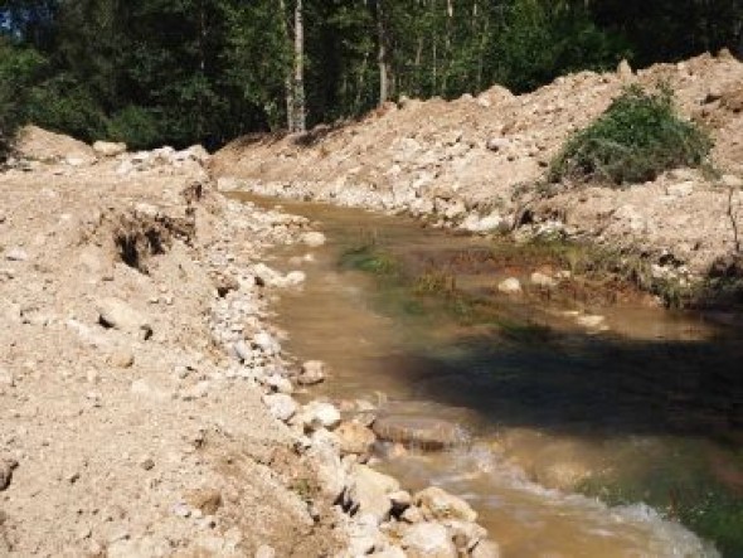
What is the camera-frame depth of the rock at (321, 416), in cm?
741.8
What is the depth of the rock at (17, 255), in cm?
824.2
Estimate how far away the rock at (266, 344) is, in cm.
939.8
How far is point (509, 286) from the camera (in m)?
12.242
